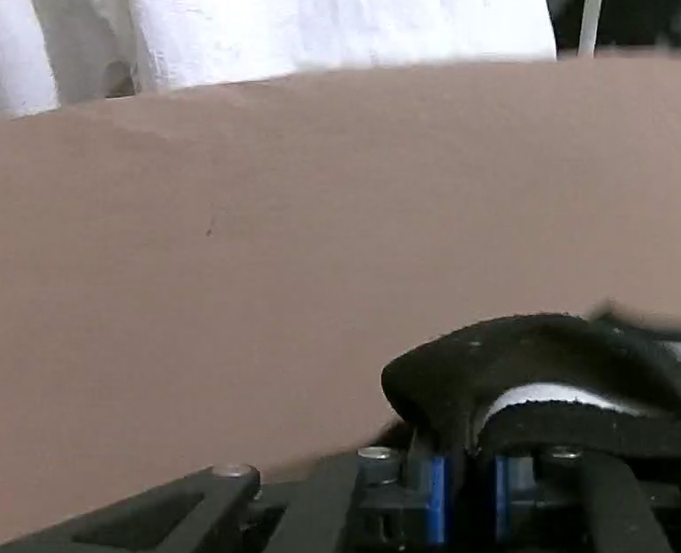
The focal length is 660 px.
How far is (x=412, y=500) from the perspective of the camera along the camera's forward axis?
103mm

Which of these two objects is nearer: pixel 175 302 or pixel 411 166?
pixel 175 302

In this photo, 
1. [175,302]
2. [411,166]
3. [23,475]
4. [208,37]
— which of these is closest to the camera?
[23,475]

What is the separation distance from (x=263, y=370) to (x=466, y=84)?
0.321 m

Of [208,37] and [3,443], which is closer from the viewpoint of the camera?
[3,443]

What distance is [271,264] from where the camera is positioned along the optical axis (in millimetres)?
340

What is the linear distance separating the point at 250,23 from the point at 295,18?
0.051m

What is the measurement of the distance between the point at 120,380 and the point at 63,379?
2.9cm

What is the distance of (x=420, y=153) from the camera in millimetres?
420

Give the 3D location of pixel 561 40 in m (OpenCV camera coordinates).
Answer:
(0.342, -0.383, 0.977)

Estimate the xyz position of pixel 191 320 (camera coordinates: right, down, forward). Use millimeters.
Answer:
(-71, 20, 309)

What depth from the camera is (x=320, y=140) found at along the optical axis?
44.0 centimetres

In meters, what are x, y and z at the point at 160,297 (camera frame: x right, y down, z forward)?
(-0.090, 0.010, 0.323)

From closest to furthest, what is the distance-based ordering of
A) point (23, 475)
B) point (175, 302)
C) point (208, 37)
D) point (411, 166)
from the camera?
1. point (23, 475)
2. point (175, 302)
3. point (411, 166)
4. point (208, 37)

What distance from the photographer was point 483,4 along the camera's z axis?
71.6 centimetres

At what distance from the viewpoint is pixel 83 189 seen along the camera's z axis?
1.343 feet

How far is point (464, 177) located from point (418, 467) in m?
0.307

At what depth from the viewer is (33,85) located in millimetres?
701

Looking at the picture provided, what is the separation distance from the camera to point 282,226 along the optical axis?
0.366m

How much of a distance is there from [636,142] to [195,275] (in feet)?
1.024

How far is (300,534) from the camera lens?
0.081 meters

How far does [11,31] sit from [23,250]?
0.447 metres
